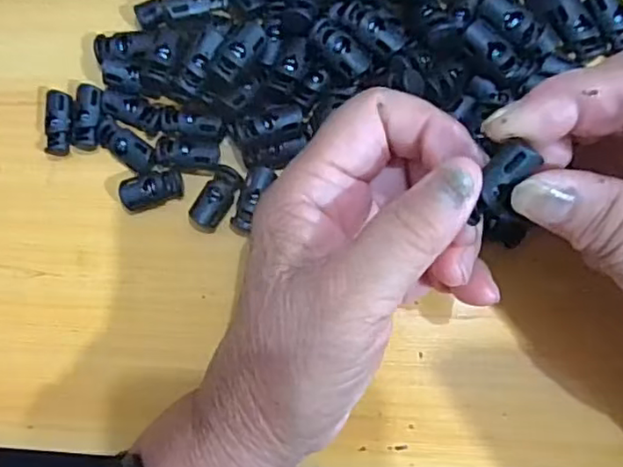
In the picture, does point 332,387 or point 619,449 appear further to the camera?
point 619,449

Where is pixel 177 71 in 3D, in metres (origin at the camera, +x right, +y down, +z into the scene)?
(-0.057, -0.067, 0.253)

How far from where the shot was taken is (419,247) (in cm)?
18.0

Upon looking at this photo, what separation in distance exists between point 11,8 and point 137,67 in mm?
78

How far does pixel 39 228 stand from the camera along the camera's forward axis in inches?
10.32

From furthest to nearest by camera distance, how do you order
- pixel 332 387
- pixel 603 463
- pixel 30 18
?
pixel 30 18, pixel 603 463, pixel 332 387

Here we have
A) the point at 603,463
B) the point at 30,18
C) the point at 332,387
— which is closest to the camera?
the point at 332,387

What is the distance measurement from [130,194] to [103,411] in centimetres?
9.6

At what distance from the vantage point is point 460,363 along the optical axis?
252 millimetres

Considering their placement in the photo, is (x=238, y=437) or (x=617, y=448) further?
(x=617, y=448)

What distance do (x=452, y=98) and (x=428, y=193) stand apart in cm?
8.3

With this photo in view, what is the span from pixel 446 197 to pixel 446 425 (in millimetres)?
112

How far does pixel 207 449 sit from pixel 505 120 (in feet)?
0.45

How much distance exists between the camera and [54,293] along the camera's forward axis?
0.26m

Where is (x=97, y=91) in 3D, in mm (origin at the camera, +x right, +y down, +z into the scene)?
(-95, -62, 262)

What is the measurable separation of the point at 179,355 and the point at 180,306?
21mm

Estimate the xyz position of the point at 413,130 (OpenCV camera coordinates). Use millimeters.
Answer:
(32, -32, 204)

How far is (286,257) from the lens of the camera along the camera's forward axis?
0.616 ft

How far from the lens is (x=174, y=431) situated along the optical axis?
0.20m

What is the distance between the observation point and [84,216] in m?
0.26

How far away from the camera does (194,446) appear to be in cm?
19.1

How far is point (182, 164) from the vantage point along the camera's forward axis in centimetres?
25.6
